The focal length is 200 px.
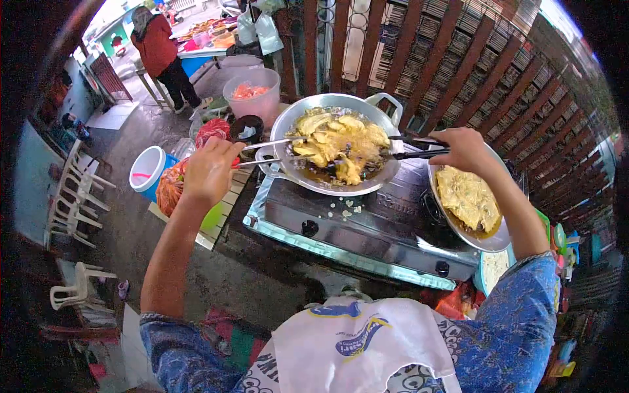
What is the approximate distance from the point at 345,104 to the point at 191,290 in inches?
59.86

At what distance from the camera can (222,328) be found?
41.74 inches

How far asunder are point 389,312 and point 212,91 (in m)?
2.456

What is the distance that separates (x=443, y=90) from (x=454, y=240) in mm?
1062

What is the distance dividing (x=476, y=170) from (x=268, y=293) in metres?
1.250

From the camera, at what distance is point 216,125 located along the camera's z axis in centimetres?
89.9

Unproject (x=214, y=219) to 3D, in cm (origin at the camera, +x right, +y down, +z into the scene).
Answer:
(-49.5, 7.1, 82.9)

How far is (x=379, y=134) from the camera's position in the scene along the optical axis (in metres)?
0.507

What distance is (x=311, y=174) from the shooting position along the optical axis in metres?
0.464

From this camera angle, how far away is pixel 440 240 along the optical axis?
0.506m

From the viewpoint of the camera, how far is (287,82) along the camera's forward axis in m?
1.219

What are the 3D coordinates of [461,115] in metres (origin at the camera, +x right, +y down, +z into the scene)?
(0.962, -0.609, 1.048)

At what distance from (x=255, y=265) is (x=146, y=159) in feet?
2.968

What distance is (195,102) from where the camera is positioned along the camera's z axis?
1.628 metres

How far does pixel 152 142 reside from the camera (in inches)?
69.67

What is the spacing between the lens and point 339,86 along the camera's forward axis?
1194 millimetres

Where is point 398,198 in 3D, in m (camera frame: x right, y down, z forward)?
(0.219, -0.015, 0.547)
